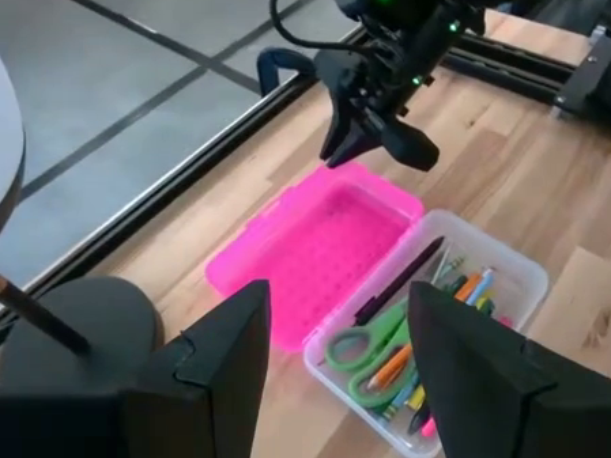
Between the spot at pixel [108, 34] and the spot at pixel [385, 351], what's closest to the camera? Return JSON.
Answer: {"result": "spot at pixel [385, 351]"}
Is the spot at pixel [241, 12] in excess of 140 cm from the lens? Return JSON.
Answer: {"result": true}
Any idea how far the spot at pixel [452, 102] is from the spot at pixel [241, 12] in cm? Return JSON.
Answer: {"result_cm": 230.5}
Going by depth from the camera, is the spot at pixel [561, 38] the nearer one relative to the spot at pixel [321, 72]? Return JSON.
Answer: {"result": false}
